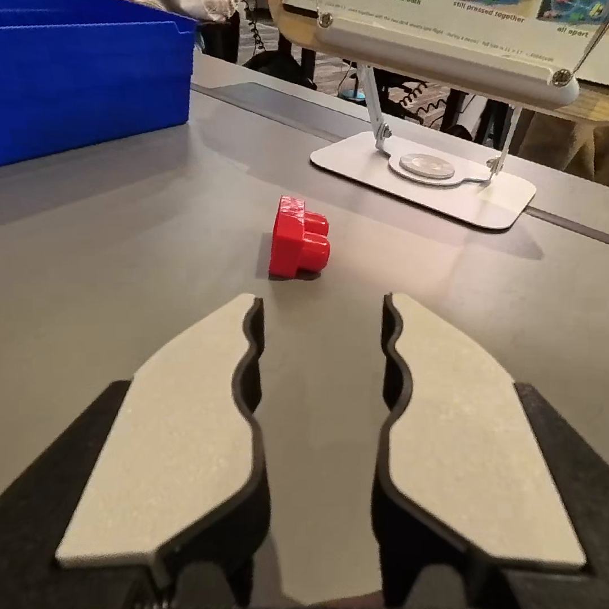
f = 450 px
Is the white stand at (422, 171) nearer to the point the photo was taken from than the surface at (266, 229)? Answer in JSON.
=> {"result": false}
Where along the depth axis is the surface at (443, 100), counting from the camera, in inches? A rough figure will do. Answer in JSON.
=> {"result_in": 106}
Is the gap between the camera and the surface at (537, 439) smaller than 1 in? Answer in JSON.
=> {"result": false}
